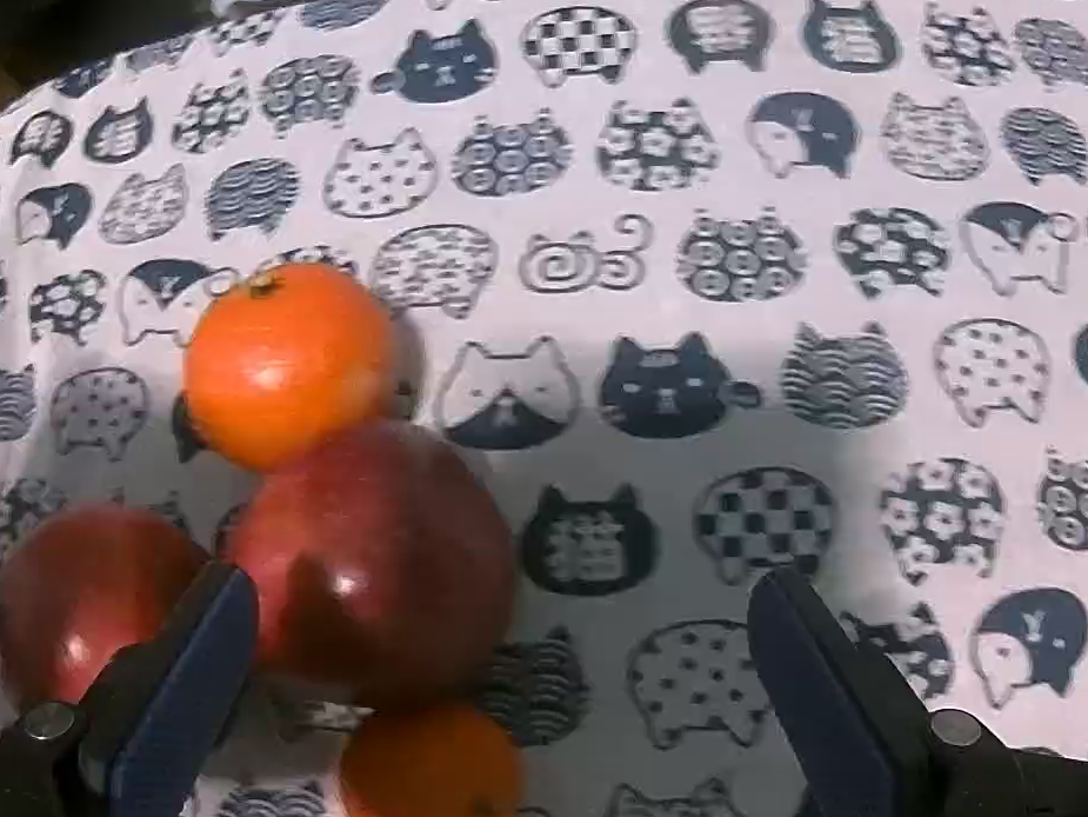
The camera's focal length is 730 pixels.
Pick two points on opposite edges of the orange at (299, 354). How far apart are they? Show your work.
Real span ≈ 6.3 cm
Endpoints: (187, 410), (388, 311)
Span in pixels = √((388 - 187)² + (410 - 311)²) = 224 px
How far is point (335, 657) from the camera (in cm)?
14.0
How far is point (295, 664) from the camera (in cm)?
14.2
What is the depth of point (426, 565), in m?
0.146
